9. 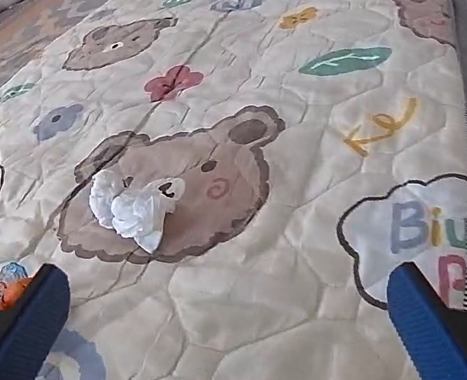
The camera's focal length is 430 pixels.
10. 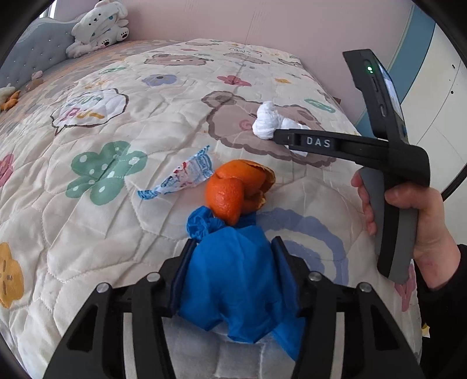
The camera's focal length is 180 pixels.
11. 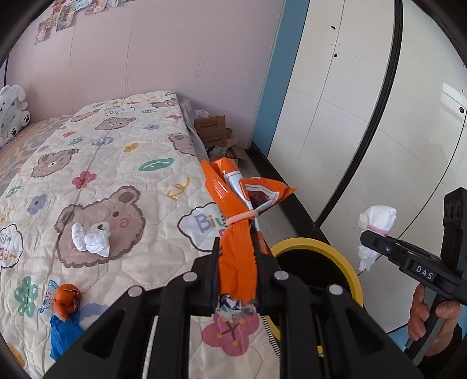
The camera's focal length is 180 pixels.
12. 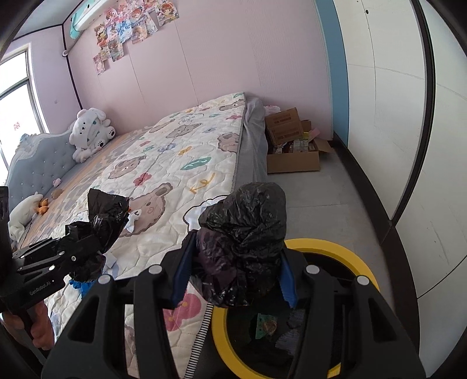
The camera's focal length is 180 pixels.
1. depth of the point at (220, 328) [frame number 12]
Approximately 209 millimeters.
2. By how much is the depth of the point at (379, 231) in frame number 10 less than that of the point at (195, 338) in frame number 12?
54 millimeters.
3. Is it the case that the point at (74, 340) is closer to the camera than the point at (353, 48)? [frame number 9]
Yes.
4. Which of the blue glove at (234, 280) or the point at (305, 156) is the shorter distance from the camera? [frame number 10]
The blue glove at (234, 280).
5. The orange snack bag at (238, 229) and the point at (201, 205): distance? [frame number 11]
Approximately 295 millimeters.
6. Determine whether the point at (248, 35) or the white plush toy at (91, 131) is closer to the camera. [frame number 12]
The point at (248, 35).
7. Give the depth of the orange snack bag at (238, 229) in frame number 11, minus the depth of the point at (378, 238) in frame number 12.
-609 millimeters.
